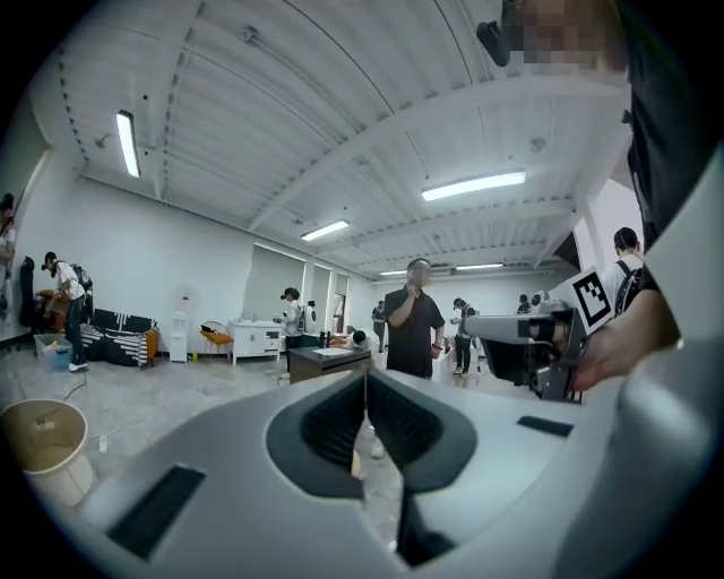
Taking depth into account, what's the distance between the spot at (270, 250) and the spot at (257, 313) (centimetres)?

150.7 centimetres

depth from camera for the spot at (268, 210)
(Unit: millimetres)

2442 millimetres

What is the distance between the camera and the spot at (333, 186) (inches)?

84.3 inches

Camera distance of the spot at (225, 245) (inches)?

111.5 inches

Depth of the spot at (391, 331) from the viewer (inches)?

49.8 inches

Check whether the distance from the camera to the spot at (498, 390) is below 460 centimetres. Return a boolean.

true

